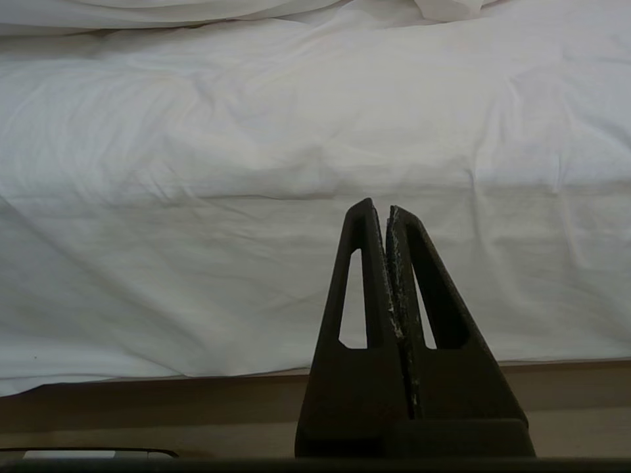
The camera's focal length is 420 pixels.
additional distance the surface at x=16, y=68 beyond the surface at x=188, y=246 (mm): 58
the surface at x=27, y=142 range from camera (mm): 373
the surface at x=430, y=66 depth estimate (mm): 408
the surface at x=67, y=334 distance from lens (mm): 475
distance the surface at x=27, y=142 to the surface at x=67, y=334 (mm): 211
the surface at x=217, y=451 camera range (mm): 731
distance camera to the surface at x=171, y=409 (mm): 778
